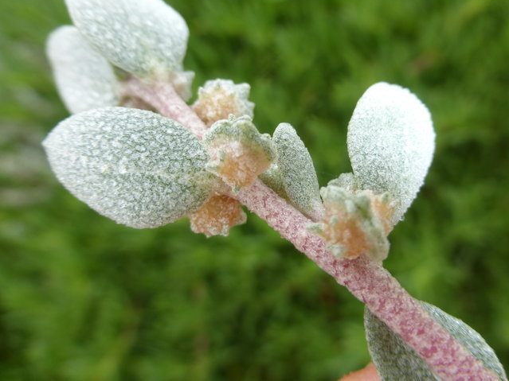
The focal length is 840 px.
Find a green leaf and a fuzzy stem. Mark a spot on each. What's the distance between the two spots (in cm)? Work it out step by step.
Green leaf: at (131, 165), depth ≈ 5.5 cm
Fuzzy stem: at (166, 103), depth ≈ 6.3 cm
Gap across the image ≈ 0.5 cm
Depth gap = 6.3 − 5.5 = 0.8 cm
Distance = √(gap across the image² + depth gap²) = √(0.5² + 0.8²) = 0.9 cm
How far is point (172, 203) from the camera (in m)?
0.06
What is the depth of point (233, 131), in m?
0.05
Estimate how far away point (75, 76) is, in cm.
7.3
